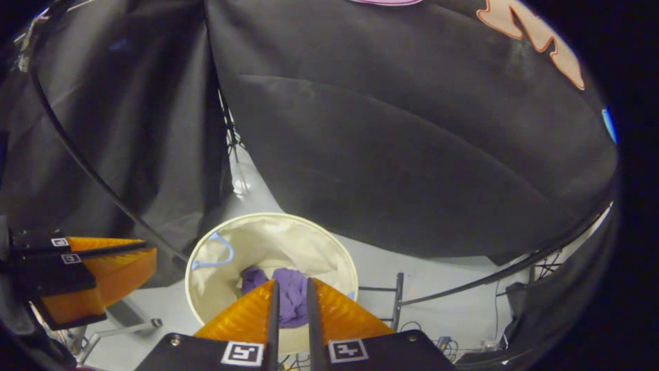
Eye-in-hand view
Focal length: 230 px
- viewer distance to the spot at pixel (x=235, y=28) (cm): 45.5
- viewer distance to the spot at pixel (x=181, y=306) (cm): 61.0
- viewer distance to the spot at pixel (x=402, y=338) (cm): 6.6
- viewer distance to the spot at pixel (x=323, y=149) (cm): 62.0
- viewer distance to the spot at pixel (x=122, y=136) (cm): 41.5
- viewer distance to the spot at pixel (x=320, y=333) (cm): 7.9
